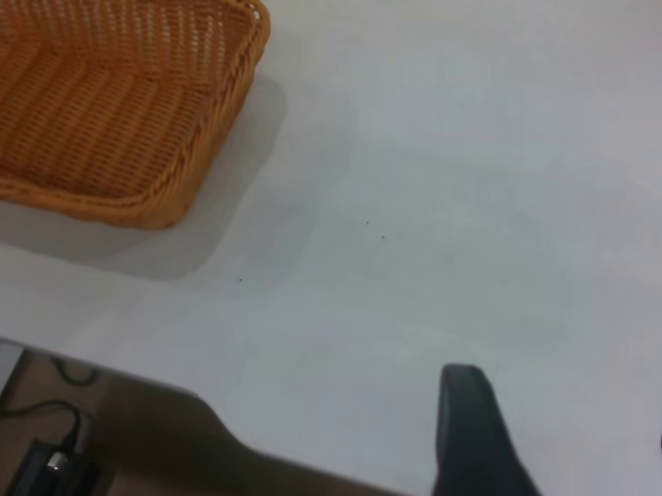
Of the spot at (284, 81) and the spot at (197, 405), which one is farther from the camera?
the spot at (284, 81)

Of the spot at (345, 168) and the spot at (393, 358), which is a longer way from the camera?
the spot at (345, 168)

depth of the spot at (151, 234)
45.6 cm

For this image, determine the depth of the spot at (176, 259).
44.7 cm

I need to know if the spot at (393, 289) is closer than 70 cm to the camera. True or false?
true

